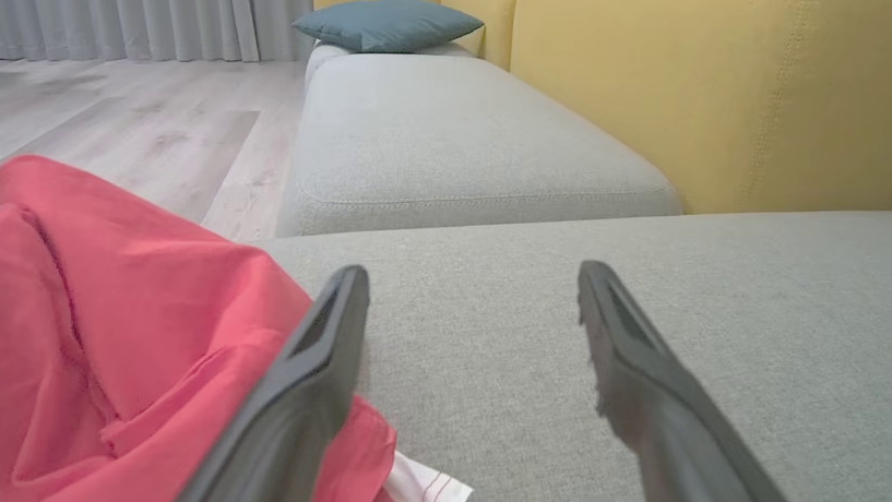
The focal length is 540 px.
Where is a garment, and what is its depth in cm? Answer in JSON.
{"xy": [15, 452], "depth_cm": 17.3}
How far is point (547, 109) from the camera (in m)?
1.041
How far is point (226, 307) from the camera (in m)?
0.212
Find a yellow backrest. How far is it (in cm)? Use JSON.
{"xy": [753, 50], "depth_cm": 67.4}
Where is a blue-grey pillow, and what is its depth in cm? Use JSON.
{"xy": [389, 23], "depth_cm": 166.8}
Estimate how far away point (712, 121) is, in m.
0.753
